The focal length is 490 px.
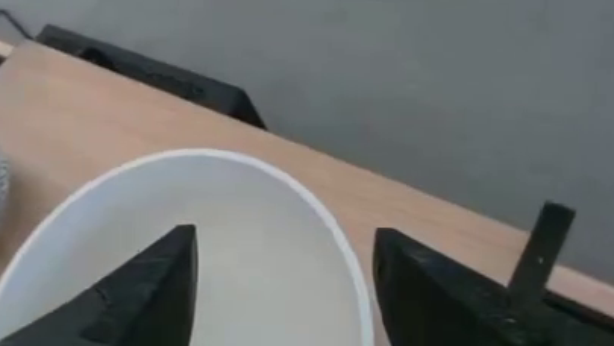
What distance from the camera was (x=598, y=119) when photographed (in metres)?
1.279

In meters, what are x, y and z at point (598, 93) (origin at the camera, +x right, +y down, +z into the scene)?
(0.721, -0.201, 1.315)

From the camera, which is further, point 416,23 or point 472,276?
point 416,23

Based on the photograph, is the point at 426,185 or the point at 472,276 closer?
the point at 472,276

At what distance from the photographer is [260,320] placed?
0.238m

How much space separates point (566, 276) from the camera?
1.162ft

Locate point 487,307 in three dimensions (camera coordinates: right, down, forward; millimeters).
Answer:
(25, 19, 72)

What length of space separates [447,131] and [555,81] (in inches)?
12.03

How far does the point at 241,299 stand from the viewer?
0.803 feet

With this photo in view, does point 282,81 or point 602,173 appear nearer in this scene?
point 602,173

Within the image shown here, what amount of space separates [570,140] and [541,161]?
0.090 metres

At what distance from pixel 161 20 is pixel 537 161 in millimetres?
1386

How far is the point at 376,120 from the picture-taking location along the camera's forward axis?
1.403m

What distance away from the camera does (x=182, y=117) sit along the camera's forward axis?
0.308 m

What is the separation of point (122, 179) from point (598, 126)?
1320mm

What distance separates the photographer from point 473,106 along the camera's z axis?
4.475 feet

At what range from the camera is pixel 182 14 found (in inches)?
71.91
